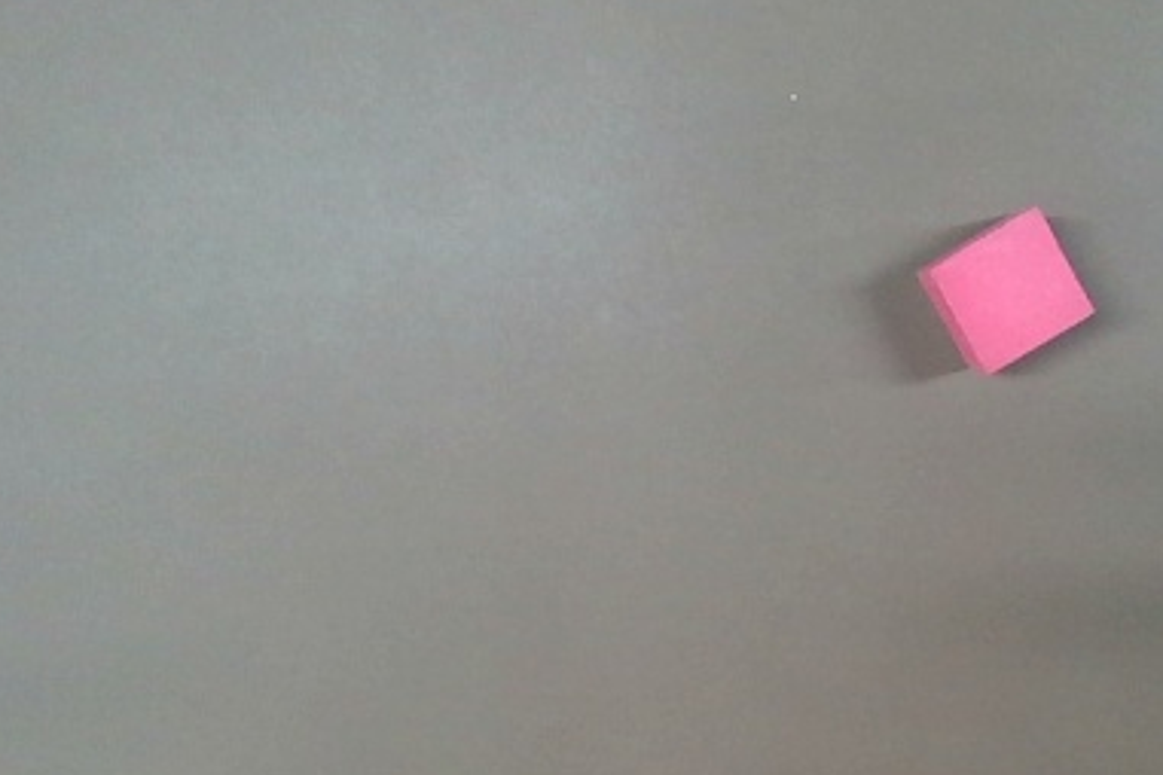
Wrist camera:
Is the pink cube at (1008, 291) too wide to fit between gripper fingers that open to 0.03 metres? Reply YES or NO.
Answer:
YES
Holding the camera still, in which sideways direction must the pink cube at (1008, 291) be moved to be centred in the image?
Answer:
left
